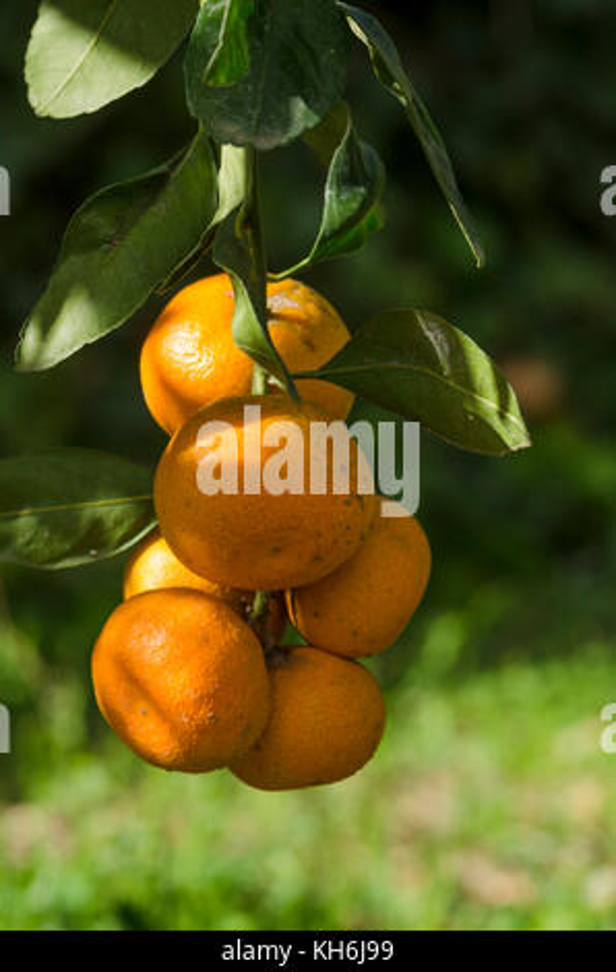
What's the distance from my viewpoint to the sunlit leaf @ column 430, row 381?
573 mm
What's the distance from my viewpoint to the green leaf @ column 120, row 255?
569 mm
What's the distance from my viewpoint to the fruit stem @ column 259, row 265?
570 mm
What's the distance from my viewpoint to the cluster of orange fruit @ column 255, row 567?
550 mm
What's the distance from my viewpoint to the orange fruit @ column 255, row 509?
544 mm
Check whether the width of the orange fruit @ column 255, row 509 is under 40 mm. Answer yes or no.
no
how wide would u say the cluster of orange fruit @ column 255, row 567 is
89 mm
